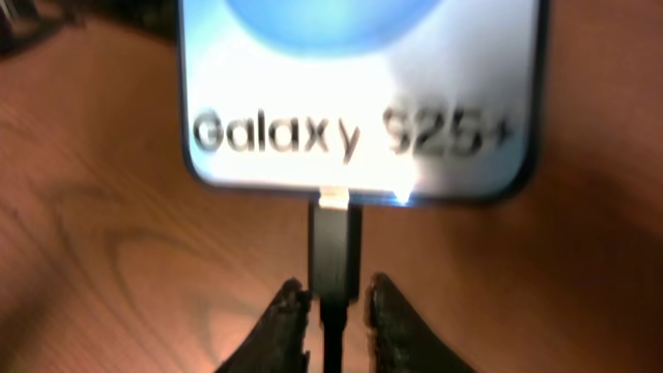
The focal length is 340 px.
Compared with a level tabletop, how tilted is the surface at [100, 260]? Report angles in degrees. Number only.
0
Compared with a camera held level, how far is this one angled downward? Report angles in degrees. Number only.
69
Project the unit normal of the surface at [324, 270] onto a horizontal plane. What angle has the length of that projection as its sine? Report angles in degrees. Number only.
25
